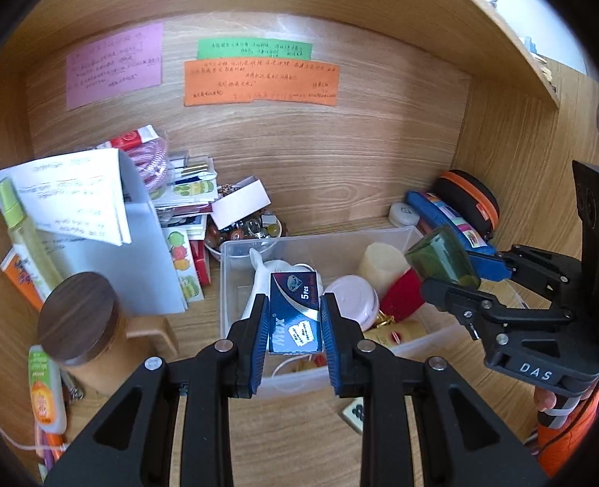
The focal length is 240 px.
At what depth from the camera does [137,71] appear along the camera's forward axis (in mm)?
177

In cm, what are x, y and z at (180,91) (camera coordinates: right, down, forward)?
(-14.6, -18.6, 22.0)

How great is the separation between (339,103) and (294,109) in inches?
2.71

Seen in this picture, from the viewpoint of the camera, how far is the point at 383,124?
13.47 inches

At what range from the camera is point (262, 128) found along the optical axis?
29.2 cm

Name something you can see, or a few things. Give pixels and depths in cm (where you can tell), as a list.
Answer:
- dark wooden lid [80, 331]
- green note [254, 49]: 21.5 cm
- white cloth bag [266, 277]
- round pink case [352, 300]: 22.8 cm
- clear plastic storage bin [234, 300]
- wooden desktop [296, 428]: 17.1 cm

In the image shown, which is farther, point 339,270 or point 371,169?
point 371,169

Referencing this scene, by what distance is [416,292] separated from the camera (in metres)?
0.25

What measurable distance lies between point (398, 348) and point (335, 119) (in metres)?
0.31

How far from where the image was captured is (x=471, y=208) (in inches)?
13.78

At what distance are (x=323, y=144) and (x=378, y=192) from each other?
15.5cm

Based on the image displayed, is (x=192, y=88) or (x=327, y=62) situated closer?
(x=192, y=88)

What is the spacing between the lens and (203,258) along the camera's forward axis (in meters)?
0.26

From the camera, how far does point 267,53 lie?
0.731 feet

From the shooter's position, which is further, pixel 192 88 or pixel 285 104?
pixel 285 104

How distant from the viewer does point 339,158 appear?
35.9 cm

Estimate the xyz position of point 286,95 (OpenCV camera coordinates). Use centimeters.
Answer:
(-1.7, -19.6, 27.1)

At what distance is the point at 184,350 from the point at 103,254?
0.14 metres
